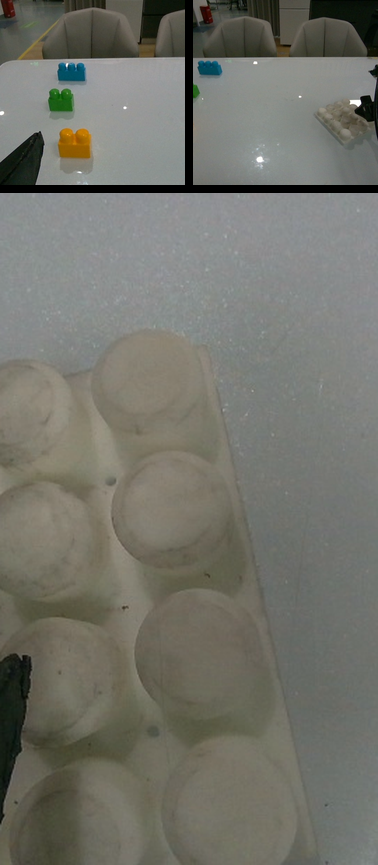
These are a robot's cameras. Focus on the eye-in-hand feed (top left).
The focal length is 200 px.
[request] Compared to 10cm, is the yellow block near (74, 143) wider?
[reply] No
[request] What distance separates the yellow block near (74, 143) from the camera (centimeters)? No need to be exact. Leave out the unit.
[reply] 38
